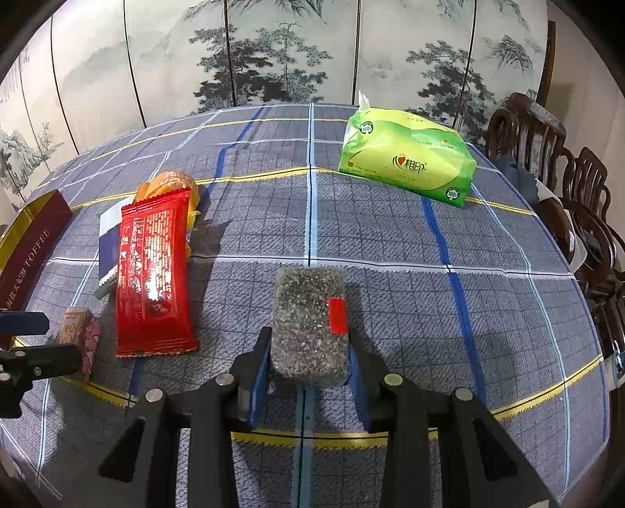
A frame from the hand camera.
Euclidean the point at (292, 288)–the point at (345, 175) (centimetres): 14.9
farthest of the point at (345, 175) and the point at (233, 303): point at (345, 175)
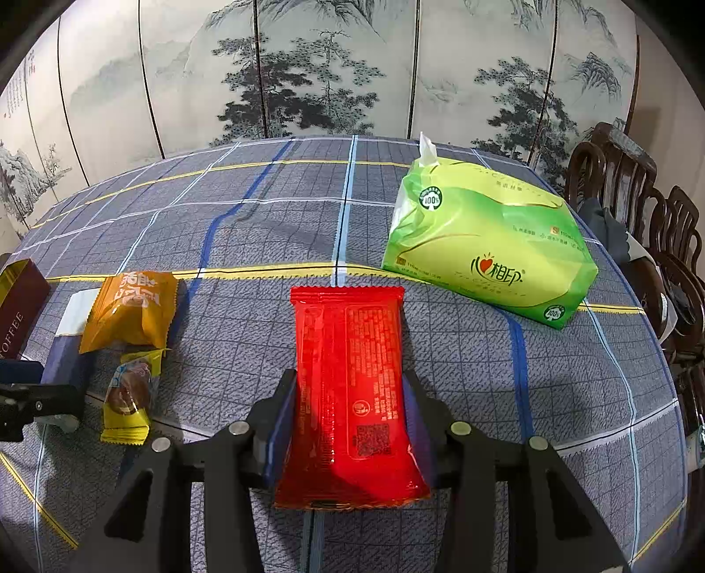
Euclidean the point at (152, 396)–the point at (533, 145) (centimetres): 120.4
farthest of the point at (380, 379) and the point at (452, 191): point at (452, 191)
